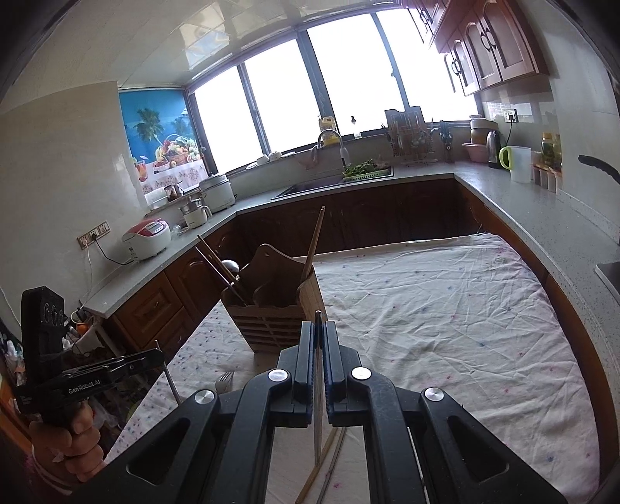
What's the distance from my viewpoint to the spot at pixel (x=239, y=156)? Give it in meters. 2.157 meters, roughly.
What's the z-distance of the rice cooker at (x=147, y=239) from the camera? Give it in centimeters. About 111.3 centimeters from the camera.
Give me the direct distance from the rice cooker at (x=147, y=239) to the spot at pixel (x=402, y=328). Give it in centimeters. 134.9 centimeters or so.
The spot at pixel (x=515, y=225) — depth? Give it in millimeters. I'd say 457 millimeters.
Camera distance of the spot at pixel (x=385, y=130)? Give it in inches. The spot at pixel (x=385, y=130) sits about 58.3 inches away.
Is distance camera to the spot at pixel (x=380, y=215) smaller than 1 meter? no
